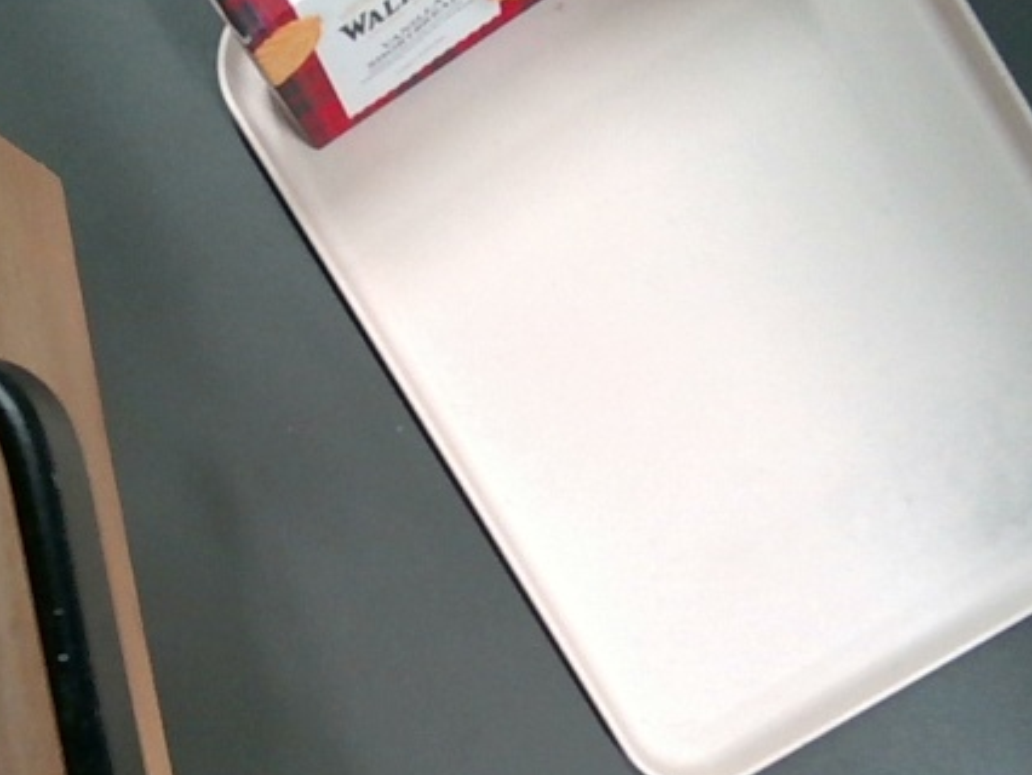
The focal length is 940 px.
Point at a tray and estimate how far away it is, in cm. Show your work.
Location: (749, 303)
Edges: (436, 441), (1019, 94)
Size in pixels = sqrt((1019 - 436)^2 + (441 - 94)^2) = 678 px
True size: about 26.8 cm
Depth = focal length * true size / size in pixels = 940 * 26.8 / 678 = 37.2 cm
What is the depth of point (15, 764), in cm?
17.4
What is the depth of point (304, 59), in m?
0.32
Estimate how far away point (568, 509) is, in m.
0.39
